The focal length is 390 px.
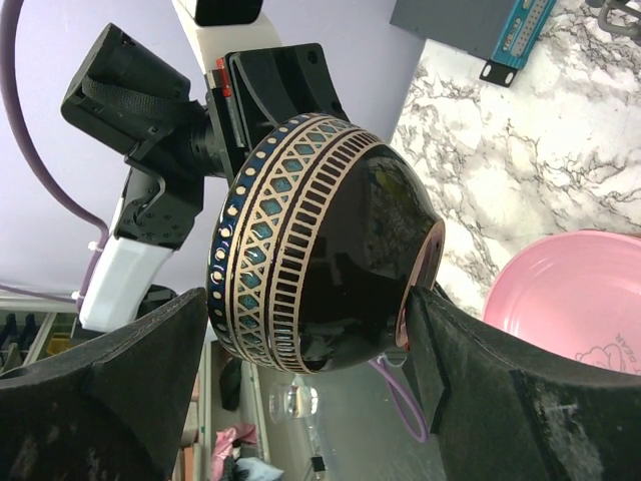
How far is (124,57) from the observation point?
0.791ft

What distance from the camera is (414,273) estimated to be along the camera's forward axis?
0.138 meters

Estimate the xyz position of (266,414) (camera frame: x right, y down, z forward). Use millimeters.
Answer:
(-335, 1010, 2310)

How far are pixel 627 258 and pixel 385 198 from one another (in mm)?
213

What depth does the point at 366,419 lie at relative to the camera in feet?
2.229

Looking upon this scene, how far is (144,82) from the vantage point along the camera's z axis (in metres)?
0.252

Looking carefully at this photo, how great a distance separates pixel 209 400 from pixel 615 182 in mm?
2550

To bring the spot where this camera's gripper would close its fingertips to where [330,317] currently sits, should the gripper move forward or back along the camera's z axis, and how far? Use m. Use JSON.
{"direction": "back", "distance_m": 0.022}

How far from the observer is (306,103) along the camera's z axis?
0.738 feet

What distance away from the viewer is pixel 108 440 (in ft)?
0.262

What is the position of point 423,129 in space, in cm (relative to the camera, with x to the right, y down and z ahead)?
(15.2, -17.3, 59.6)

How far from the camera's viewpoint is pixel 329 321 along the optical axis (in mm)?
128

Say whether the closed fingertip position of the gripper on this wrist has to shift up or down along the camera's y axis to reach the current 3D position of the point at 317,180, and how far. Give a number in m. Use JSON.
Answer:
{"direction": "up", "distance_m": 0.039}

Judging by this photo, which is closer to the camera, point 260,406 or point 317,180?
point 317,180

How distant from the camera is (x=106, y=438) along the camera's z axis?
7.9 centimetres

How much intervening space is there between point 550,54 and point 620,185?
0.162 metres

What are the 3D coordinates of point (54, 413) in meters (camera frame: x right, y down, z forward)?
(-0.045, 0.028, 0.065)

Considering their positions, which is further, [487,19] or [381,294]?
[487,19]

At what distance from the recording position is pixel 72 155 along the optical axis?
62.9 centimetres

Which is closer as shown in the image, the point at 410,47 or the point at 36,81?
the point at 36,81

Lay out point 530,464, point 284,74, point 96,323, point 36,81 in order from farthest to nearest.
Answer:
point 36,81
point 96,323
point 284,74
point 530,464

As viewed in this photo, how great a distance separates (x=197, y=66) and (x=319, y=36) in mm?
200

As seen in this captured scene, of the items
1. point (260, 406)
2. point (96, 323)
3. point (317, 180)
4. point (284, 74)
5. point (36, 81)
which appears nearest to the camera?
point (317, 180)

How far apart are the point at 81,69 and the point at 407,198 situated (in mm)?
244

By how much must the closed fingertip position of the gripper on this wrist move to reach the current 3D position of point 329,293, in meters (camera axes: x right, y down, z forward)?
(0.008, -0.004, -0.025)

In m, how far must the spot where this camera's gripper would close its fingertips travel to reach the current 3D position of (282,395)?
0.846

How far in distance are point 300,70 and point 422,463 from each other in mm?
517
